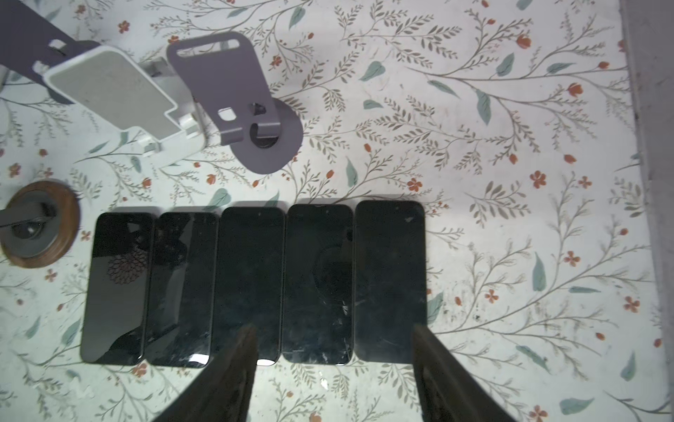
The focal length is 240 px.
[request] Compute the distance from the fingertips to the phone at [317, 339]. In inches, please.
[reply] 6.1 inches
